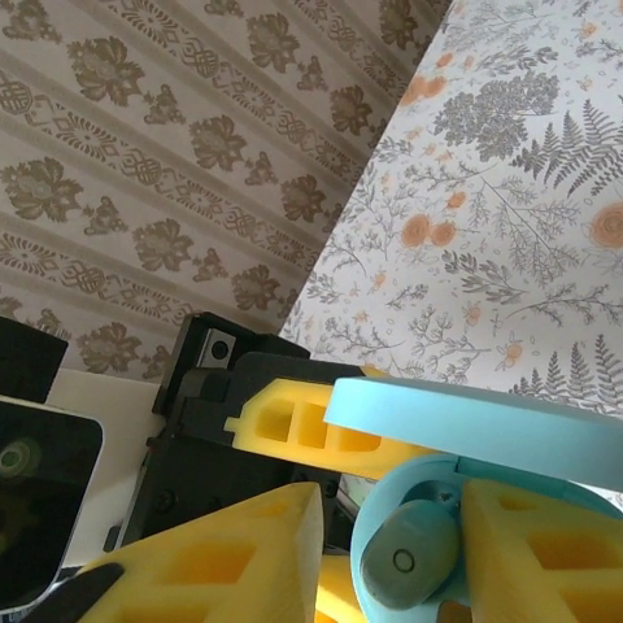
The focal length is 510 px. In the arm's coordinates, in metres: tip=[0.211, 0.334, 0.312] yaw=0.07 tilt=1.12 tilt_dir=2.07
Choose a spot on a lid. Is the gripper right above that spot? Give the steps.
Lid: pixel (513, 435)
Spot straight below the gripper: (393, 504)
Offset right in the picture ≈ 0.034 m
Offset up in the picture ≈ 0.003 m
Picture right, in the arm's axes = (cos(yaw), sin(yaw)) = (cos(0.07), sin(0.07)) = (0.998, 0.070)
Picture up, in the arm's axes = (-sin(yaw), cos(yaw)) = (-0.070, 0.998)
Move = offset right * picture right + offset up * picture up = 0.034 * (0.998, 0.070) + 0.003 * (-0.070, 0.998) = (0.034, 0.005) m
New position = tip + move = (0.211, 0.334) + (0.034, 0.005) = (0.245, 0.339) m
Length of the move = sqrt(0.034^2 + 0.005^2) = 0.034 m
Lined up (within 0.02 m)? 0.034 >= 0.02, so no
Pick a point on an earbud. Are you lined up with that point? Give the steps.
Earbud: pixel (409, 565)
Spot straight below the gripper: (393, 504)
Offset right in the picture ≈ 0.004 m
Offset up in the picture ≈ -0.010 m
Picture right, in the arm's axes = (cos(yaw), sin(yaw)) = (cos(0.07), sin(0.07)) = (0.998, 0.070)
Picture up, in the arm's axes = (-sin(yaw), cos(yaw)) = (-0.070, 0.998)
Move = offset right * picture right + offset up * picture up = 0.004 * (0.998, 0.070) + (-0.010) * (-0.070, 0.998) = (0.005, -0.010) m
New position = tip + move = (0.211, 0.334) + (0.005, -0.010) = (0.216, 0.324) m
Length of the move = sqrt(0.005^2 + (-0.010)^2) = 0.011 m
Lined up (within 0.02 m)? 0.011 < 0.02, so yes
